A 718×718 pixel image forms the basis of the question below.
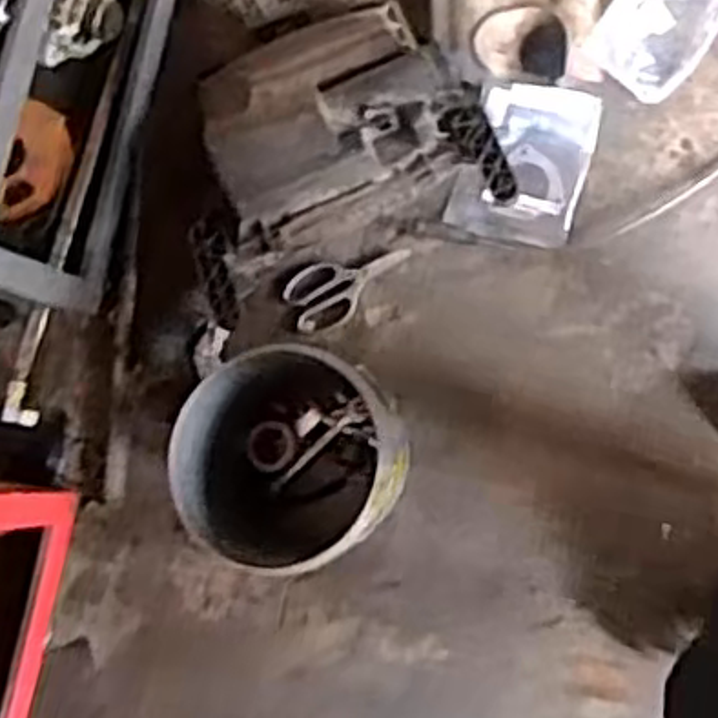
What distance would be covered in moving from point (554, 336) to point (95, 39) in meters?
0.728

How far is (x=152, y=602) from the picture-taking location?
4.889 ft

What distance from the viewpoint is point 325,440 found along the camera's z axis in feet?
4.779

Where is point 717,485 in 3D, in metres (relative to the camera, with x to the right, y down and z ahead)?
(0.445, 0.156, 1.349)

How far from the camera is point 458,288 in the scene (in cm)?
144.9

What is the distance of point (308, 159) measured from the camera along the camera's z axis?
53.18 inches

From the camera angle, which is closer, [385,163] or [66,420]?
[385,163]

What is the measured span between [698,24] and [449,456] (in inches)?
26.53

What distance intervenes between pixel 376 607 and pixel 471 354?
0.335 metres

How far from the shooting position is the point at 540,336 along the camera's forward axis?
56.29 inches

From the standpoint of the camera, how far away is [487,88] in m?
1.430

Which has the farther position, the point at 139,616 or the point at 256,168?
the point at 139,616

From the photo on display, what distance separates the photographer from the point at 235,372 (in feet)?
4.372

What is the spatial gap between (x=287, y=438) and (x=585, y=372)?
39.6 cm

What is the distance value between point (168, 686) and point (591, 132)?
0.888 meters

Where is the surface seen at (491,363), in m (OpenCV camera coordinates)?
(0.174, 0.004, 1.434)

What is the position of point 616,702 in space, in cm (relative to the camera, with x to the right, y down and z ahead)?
(31.5, 40.8, 136.8)

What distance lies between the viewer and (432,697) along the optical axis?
1.392 m

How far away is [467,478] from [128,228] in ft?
1.834

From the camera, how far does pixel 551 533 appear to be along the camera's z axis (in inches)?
54.70

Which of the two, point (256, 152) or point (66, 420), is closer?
point (256, 152)
